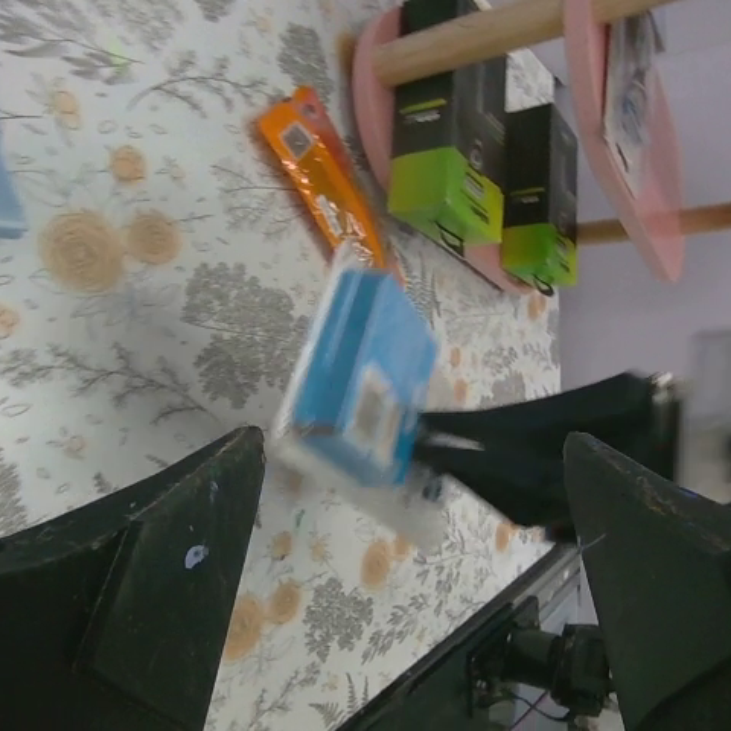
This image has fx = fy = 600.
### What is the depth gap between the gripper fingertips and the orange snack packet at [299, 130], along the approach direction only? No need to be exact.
30 centimetres

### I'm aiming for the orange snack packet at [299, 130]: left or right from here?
left

